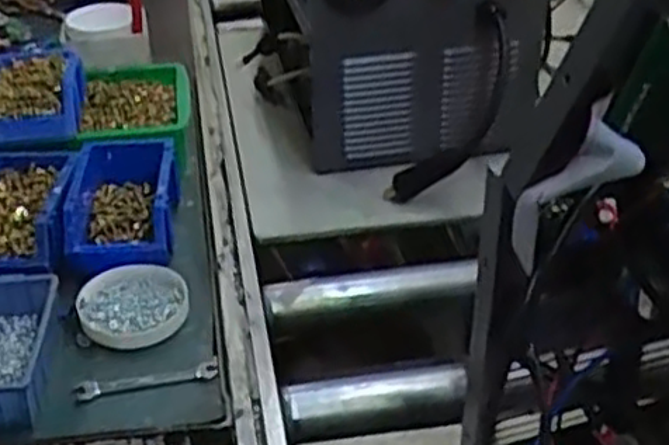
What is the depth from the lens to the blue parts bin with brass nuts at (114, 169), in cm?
94.0
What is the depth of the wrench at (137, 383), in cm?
76.3
